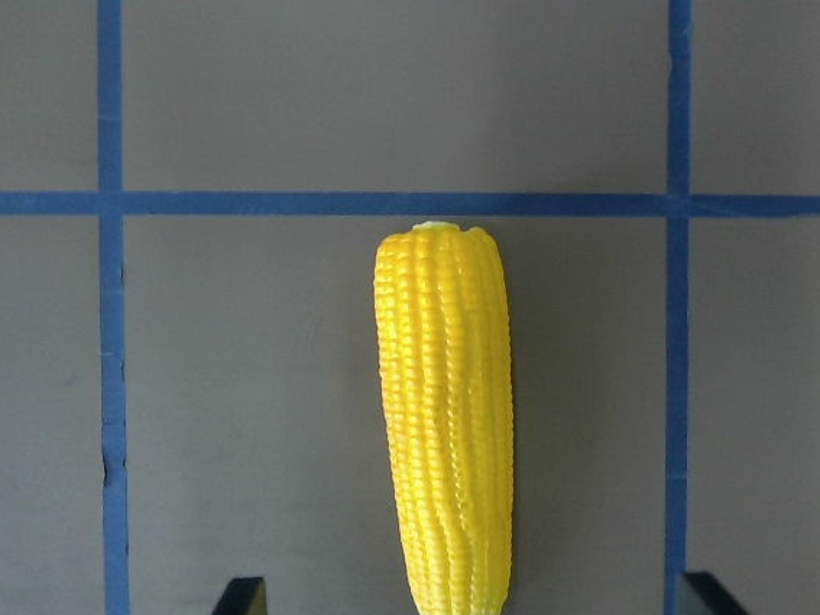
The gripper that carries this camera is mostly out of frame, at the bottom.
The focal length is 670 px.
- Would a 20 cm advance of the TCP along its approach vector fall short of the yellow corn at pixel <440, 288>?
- no
